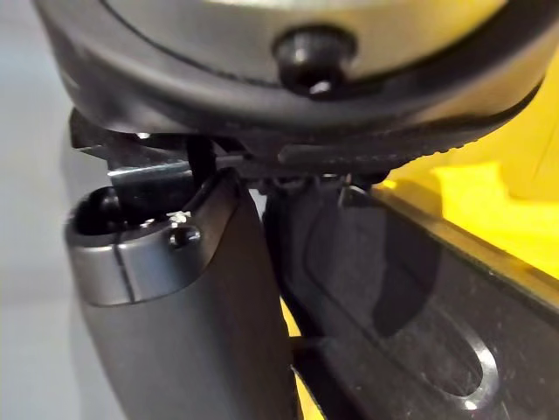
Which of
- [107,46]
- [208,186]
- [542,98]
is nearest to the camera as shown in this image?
[107,46]

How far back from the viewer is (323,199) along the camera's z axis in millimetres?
183

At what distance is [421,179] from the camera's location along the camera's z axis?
0.15 m

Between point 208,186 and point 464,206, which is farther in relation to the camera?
point 464,206

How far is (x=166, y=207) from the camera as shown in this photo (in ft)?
0.21

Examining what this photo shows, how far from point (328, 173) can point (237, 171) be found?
0.03 meters

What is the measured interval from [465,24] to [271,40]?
1.26 inches

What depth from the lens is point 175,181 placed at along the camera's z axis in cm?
6.3

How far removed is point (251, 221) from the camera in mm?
79

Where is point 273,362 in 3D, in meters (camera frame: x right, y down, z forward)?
(-0.003, 0.044, 0.077)

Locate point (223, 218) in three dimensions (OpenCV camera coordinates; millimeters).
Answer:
(-15, 1, 63)

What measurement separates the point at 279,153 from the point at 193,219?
28 millimetres

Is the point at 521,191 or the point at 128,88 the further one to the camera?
the point at 521,191

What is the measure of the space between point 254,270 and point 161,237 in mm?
31

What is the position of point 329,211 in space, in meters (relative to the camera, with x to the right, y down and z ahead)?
(0.030, -0.001, 0.180)

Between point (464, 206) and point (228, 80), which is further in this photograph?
point (464, 206)

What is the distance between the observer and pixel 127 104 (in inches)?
2.03

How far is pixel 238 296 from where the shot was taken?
0.211 ft

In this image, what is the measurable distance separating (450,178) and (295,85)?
12.2 centimetres

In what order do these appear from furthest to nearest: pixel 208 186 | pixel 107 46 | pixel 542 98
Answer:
pixel 542 98 > pixel 208 186 > pixel 107 46

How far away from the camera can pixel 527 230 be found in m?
0.11

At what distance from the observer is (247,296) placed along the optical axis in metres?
0.07

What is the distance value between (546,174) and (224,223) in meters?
0.13
